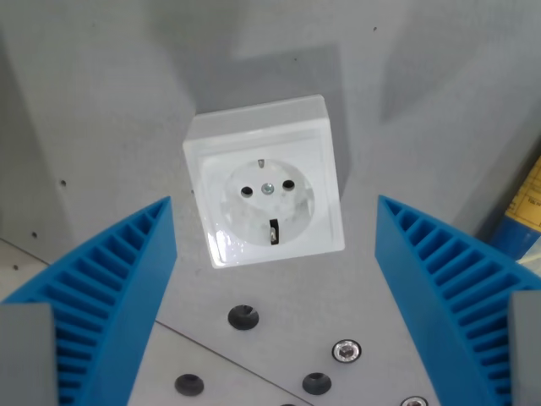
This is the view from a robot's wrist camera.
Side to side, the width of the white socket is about 2.4 inches.
